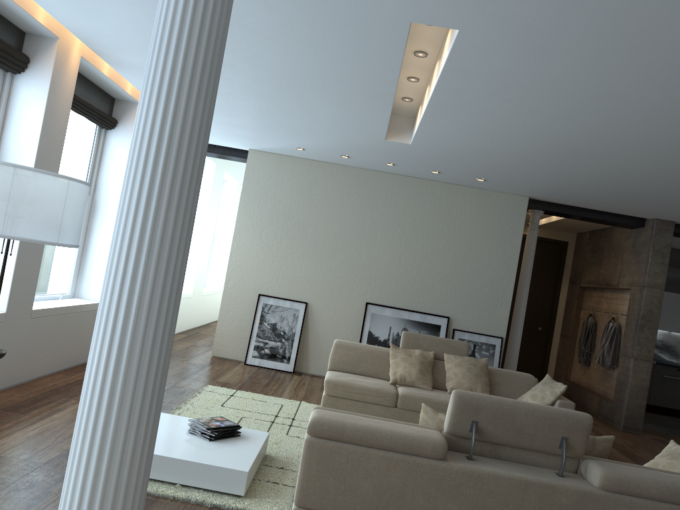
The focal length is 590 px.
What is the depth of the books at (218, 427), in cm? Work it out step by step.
Endpoints: (190, 428), (240, 425)
Physical size ≈ 35.5 cm
Size in the image = sqrt((240 - 190)^2 + (428 - 425)^2) = 50 px
Distance = focal length * physical size / size in the image = 590 * 35.5 / 50 = 418.9 cm
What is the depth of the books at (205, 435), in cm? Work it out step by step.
Endpoints: (189, 428), (220, 439)
Physical size ≈ 23.7 cm
Size in the image = sqrt((220 - 189)^2 + (439 - 428)^2) = 33 px
Distance = focal length * physical size / size in the image = 590 * 23.7 / 33 = 423.7 cm
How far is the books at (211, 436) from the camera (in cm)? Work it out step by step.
Endpoints: (188, 431), (240, 434)
Physical size ≈ 37.8 cm
Size in the image = sqrt((240 - 188)^2 + (434 - 431)^2) = 52 px
Distance = focal length * physical size / size in the image = 590 * 37.8 / 52 = 428.9 cm
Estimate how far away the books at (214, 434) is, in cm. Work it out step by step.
Endpoints: (188, 431), (240, 435)
Physical size ≈ 36.8 cm
Size in the image = sqrt((240 - 188)^2 + (435 - 431)^2) = 52 px
Distance = focal length * physical size / size in the image = 590 * 36.8 / 52 = 417.5 cm
